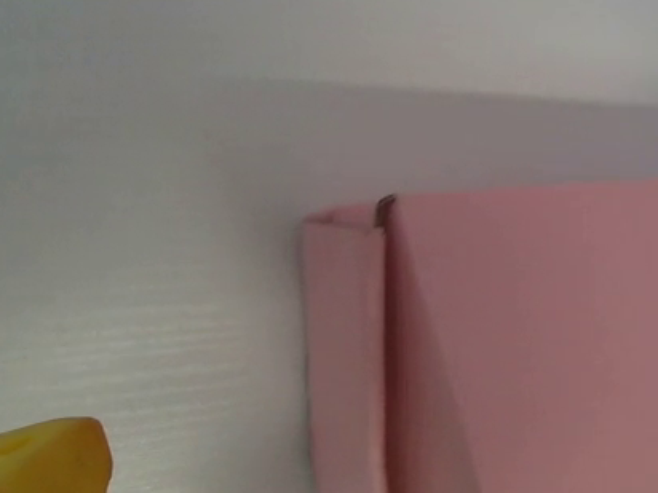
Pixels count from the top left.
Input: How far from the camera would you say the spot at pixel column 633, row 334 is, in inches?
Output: 5.5 in
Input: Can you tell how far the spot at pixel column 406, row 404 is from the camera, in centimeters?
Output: 12.9 cm
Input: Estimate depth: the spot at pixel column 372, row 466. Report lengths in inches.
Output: 5.3 in
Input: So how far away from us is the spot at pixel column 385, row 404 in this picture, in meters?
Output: 0.134 m
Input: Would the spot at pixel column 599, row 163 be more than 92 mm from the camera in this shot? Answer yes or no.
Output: Yes
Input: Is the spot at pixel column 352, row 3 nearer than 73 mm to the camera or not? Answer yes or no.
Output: No
